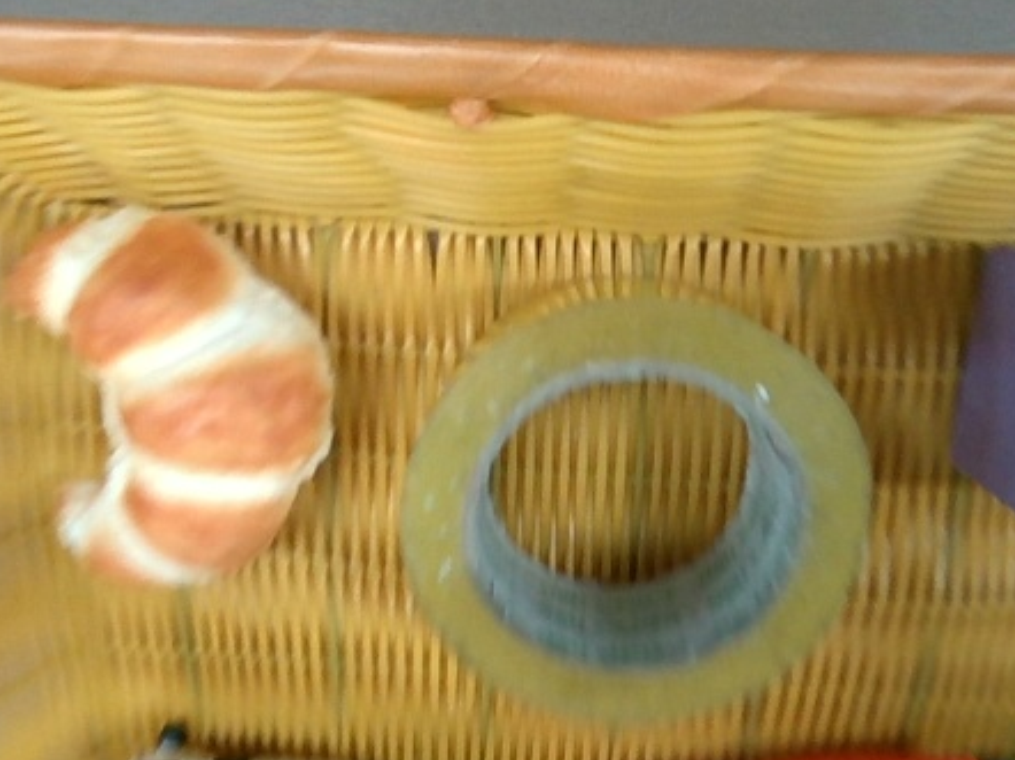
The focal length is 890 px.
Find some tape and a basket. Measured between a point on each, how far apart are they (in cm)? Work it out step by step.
Tape: pixel (680, 644), depth ~ 23.5 cm
Basket: pixel (827, 196), depth ~ 21.2 cm
Difference across the image ~ 11.5 cm
Depth difference = 23.5 - 21.2 = 2.3 cm
Total distance = sqrt(difference across the image**2 + depth difference**2) = sqrt(11.5**2 + 2.3**2) = 11.7 cm
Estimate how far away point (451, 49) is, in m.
0.174
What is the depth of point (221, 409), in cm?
20.9
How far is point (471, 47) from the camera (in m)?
0.174
